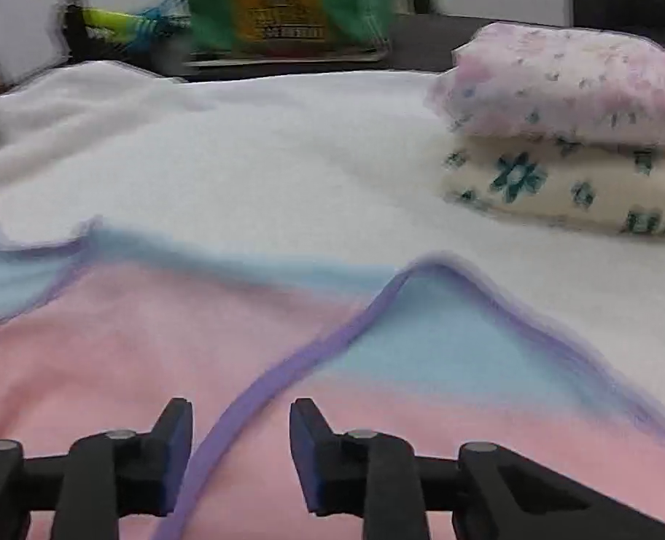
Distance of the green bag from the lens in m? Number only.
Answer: 0.63
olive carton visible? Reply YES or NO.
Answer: NO
